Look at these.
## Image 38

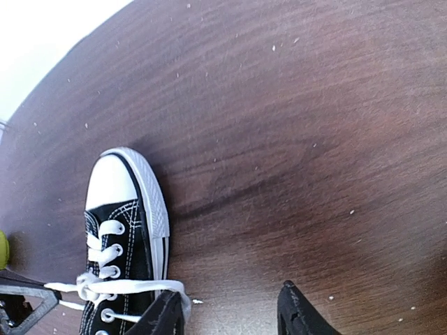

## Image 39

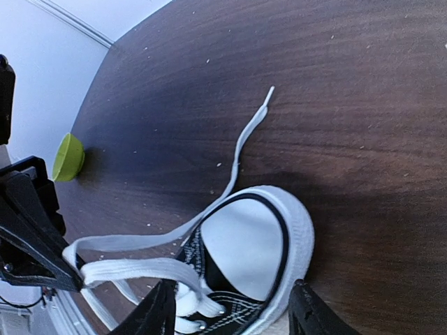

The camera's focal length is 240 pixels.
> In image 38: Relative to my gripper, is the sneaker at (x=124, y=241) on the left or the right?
left
